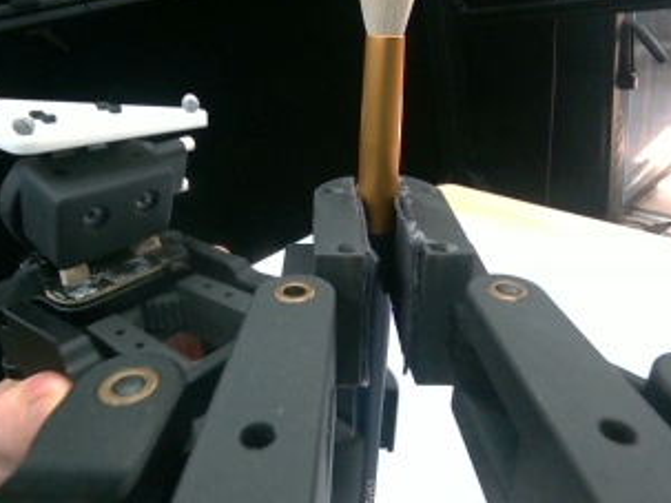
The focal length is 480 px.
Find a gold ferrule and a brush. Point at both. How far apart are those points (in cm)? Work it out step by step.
Gold ferrule: at (382, 98), depth ≈ 9.9 cm
Brush: at (377, 151), depth ≈ 10.3 cm
Gap in the image plane ≈ 1.0 cm
Depth gap = 10.3 - 9.9 = 0.4 cm
Distance = √(gap in the image plane² + depth gap²) = √(1.0² + 0.4²) = 1.1 cm
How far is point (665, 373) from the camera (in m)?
0.06
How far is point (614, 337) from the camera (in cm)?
36.5
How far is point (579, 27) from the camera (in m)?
1.28
